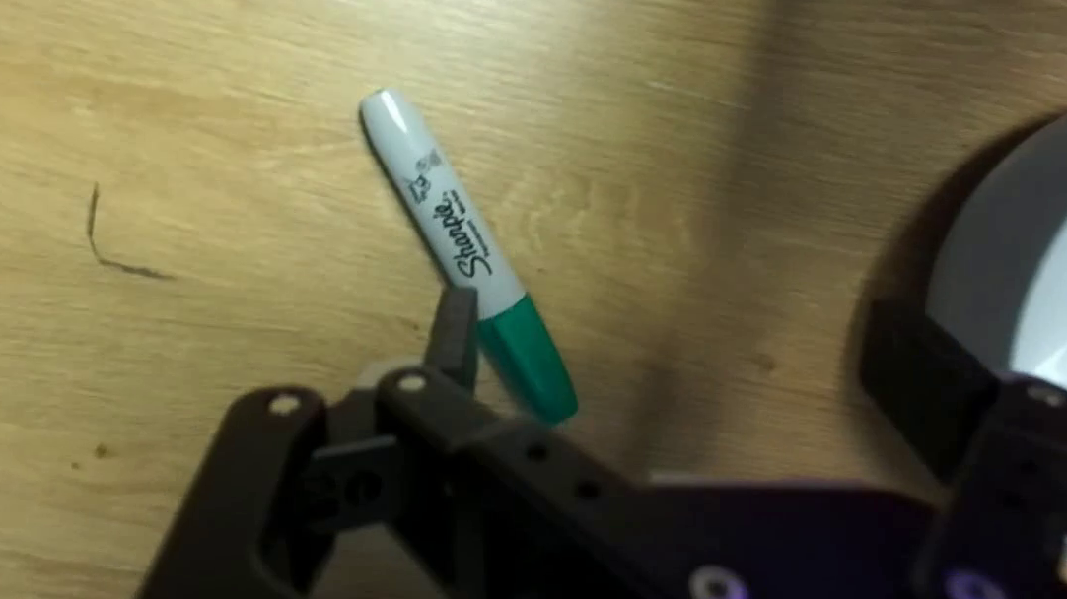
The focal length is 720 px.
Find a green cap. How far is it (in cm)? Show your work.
Pixel: (521, 349)
Edge pixels: (504, 379), (557, 351)
Apparent size = √((557 - 504)² + (379 - 351)²) = 60 px
Actual size ≈ 2.3 cm
Depth = focal length · actual size / apparent size = 720 · 2.3 / 60 = 27.6 cm
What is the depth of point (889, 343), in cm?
14.9
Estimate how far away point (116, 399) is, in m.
0.268
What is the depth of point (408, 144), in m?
0.250
